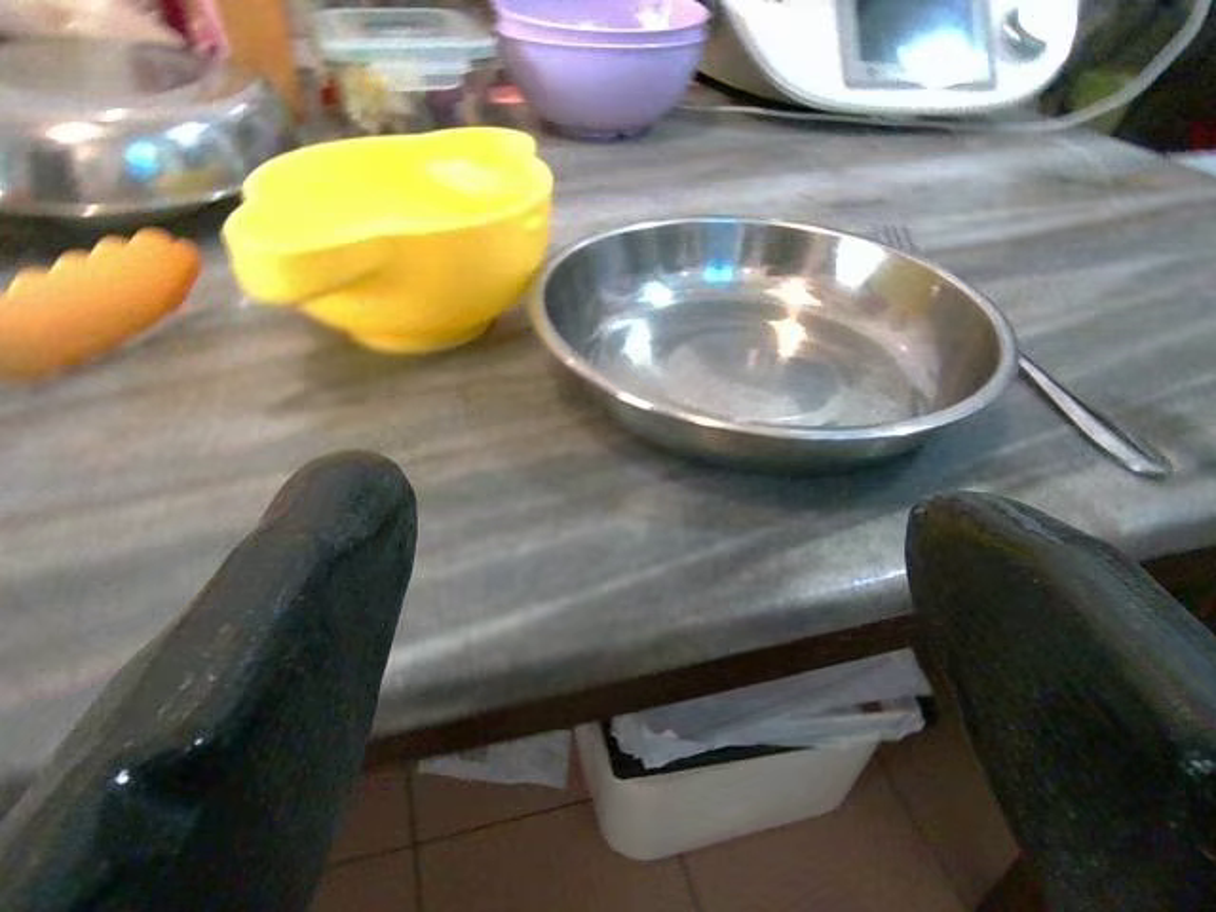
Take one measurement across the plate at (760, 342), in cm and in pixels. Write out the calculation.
Real size ≈ 15.6 cm
Opposite edges: (535, 322), (1017, 365)
Apparent size = √((1017 - 535)² + (365 - 322)²) = 484 px
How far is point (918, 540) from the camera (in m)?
0.101
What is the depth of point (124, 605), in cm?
18.9
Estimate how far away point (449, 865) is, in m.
0.805
